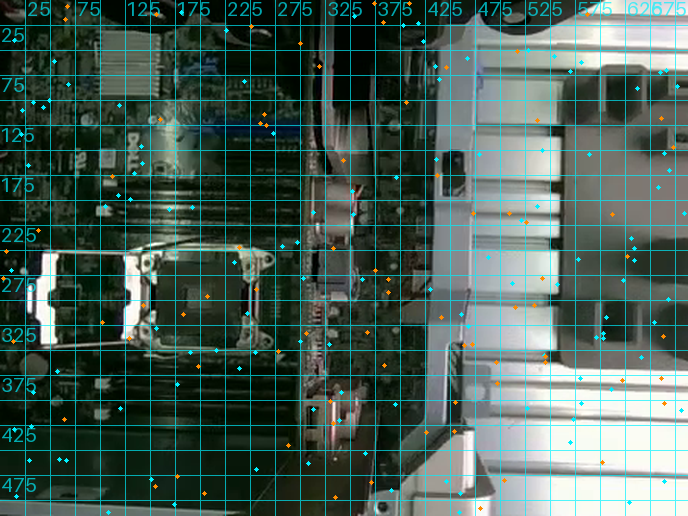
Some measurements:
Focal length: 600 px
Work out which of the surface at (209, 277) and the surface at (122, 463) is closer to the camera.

That's the surface at (122, 463).

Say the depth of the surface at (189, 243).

41.5 cm from the camera.

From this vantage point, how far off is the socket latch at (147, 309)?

About 41.3 cm from the camera.

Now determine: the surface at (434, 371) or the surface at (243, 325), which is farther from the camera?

That would be the surface at (243, 325).

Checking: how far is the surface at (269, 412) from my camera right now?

Close to 41.0 cm.

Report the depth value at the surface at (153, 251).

About 41.6 cm.

